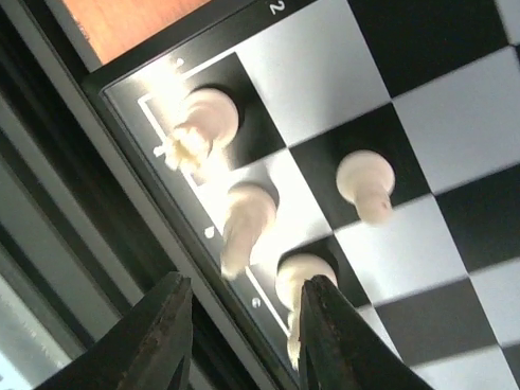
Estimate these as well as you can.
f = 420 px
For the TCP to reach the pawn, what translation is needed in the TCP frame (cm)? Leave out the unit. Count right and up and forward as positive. 3.0, 1.7, 2.4
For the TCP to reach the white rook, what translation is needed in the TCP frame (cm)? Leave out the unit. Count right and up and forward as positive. -1.1, 3.2, 3.1
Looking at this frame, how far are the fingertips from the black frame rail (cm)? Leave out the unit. 11.8
